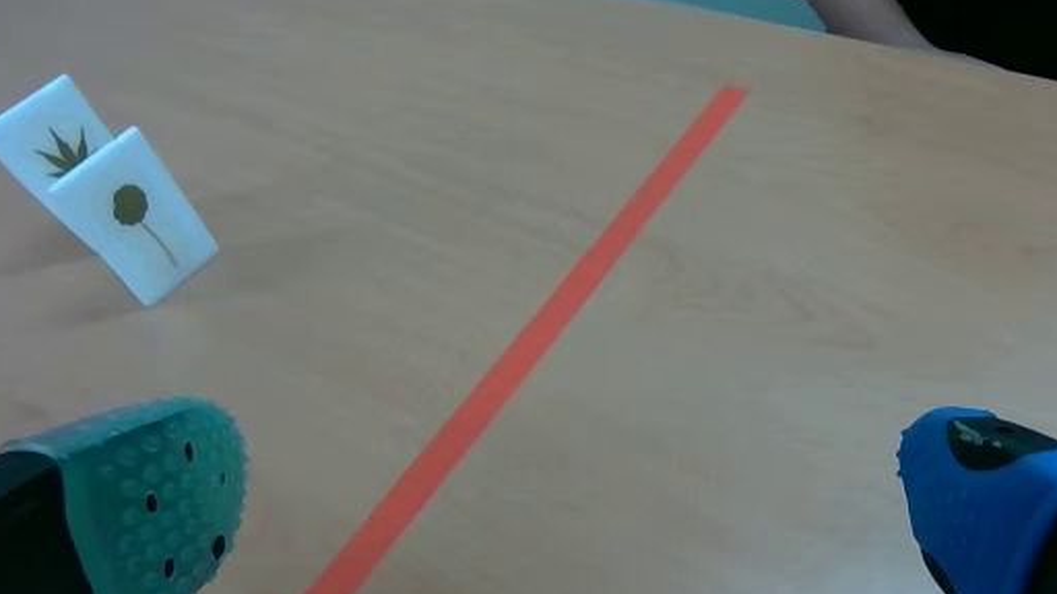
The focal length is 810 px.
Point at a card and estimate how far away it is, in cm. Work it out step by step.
Pixel: (120, 199)
Endpoints: (88, 159), (177, 283)
Size in pixels = √((177 − 88)² + (283 − 159)²) = 153 px
Physical size ≈ 8.6 cm
Distance = focal length × physical size / size in pixels = 810 × 8.6 / 153 = 45.5 cm
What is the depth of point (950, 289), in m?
0.46
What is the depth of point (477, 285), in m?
0.48
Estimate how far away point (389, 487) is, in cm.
39.3
